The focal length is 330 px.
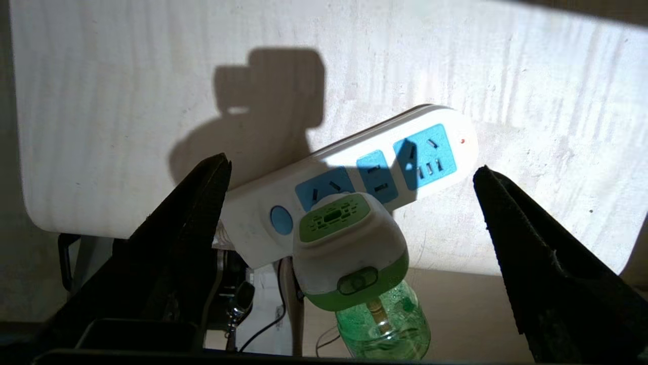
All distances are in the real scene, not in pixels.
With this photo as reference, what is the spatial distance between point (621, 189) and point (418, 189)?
0.19m

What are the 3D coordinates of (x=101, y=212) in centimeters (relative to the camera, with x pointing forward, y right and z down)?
(23.6, -16.0, 2.3)

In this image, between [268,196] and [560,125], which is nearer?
[268,196]

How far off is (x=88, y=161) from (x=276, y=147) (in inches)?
5.11

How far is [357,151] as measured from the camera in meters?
0.21

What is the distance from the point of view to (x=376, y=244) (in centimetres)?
13.6

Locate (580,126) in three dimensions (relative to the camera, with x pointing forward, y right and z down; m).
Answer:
(0.248, 0.197, -0.041)

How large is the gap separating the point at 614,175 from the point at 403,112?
184 millimetres

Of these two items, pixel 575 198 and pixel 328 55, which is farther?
pixel 575 198

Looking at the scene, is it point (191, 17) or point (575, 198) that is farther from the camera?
point (575, 198)

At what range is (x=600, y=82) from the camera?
242 mm

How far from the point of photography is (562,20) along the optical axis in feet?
0.75

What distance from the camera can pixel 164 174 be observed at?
0.23 meters

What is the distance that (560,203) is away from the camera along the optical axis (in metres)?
0.26

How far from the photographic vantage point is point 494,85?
236 mm

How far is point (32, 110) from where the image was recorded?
0.709 ft

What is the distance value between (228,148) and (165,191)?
5.6 centimetres

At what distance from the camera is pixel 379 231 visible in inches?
5.38

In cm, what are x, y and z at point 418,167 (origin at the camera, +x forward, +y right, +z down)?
(21.3, 6.2, -0.9)

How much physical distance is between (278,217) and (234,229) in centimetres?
2.9
